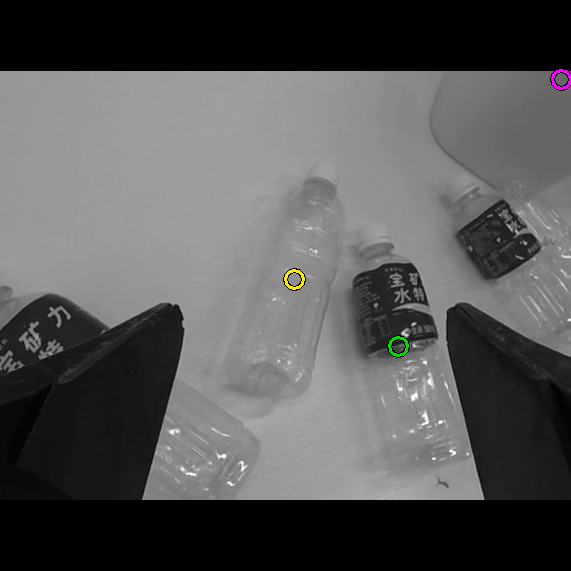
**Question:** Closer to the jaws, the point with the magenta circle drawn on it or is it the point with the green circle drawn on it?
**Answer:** point with the green circle drawn on it

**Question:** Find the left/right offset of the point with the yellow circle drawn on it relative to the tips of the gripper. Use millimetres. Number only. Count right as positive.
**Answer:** -26

